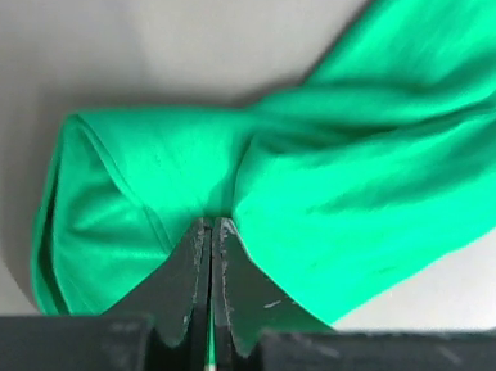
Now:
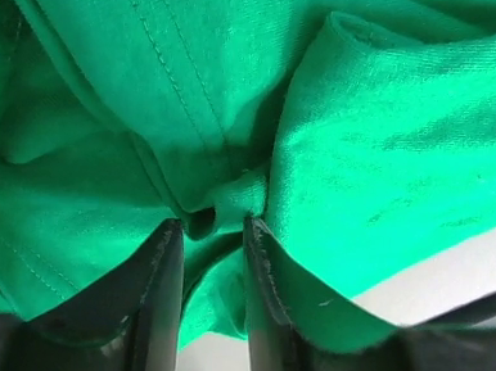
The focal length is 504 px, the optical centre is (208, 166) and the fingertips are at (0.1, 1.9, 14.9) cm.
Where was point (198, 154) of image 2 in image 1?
[186, 219]
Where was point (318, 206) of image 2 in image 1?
[269, 254]
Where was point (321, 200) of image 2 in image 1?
[271, 250]
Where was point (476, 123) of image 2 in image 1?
[364, 193]
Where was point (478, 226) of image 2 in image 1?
[400, 273]
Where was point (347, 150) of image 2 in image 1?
[281, 214]
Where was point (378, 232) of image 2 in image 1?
[321, 276]
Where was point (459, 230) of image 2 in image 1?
[386, 276]
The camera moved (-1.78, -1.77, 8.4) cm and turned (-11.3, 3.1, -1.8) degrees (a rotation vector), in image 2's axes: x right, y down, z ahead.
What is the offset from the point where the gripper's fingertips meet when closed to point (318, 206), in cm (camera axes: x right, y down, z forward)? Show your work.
In image 1: (269, 254)
Lens distortion: small
Without the rotation = (269, 254) rotated by (11.3, -3.1, 1.8) degrees = (240, 155)
Parallax in x = 240 - 318 = -78 px
Pixels from centre = 240 - 208 = 32 px
Depth = (focal length * move right - pixels from centre * move ahead) / parallax = (504 * (-1.78) - 32 * 8.4) / (-78) = (-897.12 - 268.8) / (-78) = -1165.92 / (-78) = 14.9 cm
Right of the camera = (x - centre x) * depth / focal length = (318 - 208) * 14.9 / 504 = 3.3 cm
Down from the camera = (y - centre y) * depth / focal length = (206 - 166) * 14.9 / 504 = 1.2 cm
Offset = (right, down, depth) - fingertips = (3.3, 1.2, 14.9) - (0.1, 1.9, 14.9) = (3.2, -0.7, 0.0) cm
Between the fingers? maybe
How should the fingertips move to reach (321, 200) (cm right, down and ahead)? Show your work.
In image 1: (271, 250)
Lens distortion: small
Without the rotation = (271, 250) rotated by (11.3, -3.1, 1.8) degrees = (242, 151)
Parallax in x = 242 - 321 = -79 px
Pixels from centre = 242 - 208 = 34 px
Depth = (focal length * move right - pixels from centre * move ahead) / parallax = (504 * (-1.78) - 34 * 8.4) / (-79) = (-897.12 - 285.6) / (-79) = -1182.72 / (-79) = 15.0 cm
Right of the camera = (x - centre x) * depth / focal length = (321 - 208) * 15.0 / 504 = 3.4 cm
Down from the camera = (y - centre y) * depth / focal length = (200 - 166) * 15.0 / 504 = 1.0 cm
Offset = (right, down, depth) - fingertips = (3.4, 1.0, 15.0) - (0.1, 1.9, 14.9) = (3.3, -0.9, 0.1) cm
Between the fingers? maybe
